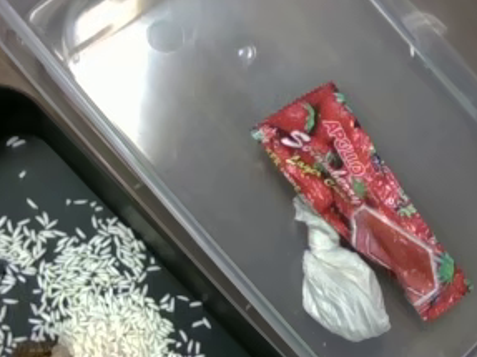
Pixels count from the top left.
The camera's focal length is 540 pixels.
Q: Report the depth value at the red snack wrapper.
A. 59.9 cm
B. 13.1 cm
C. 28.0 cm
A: C. 28.0 cm
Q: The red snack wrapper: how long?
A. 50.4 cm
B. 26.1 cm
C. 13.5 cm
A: C. 13.5 cm
